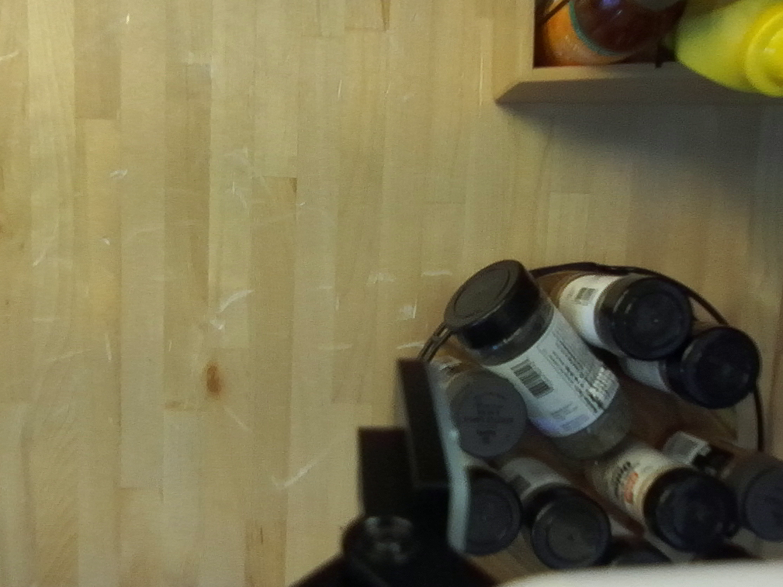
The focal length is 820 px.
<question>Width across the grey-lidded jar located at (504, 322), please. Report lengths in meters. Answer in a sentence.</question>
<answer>The grey-lidded jar located at (504, 322) is approximately 0.046 meters in width.</answer>
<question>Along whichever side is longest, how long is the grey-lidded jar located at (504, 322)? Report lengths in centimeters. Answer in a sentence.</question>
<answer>The length of the grey-lidded jar located at (504, 322) is about 13.2 centimeters.</answer>
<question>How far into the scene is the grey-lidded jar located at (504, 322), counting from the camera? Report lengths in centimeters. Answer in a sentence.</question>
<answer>Along the camera's viewing axis, the grey-lidded jar located at (504, 322) is 44.8 centimeters out.</answer>
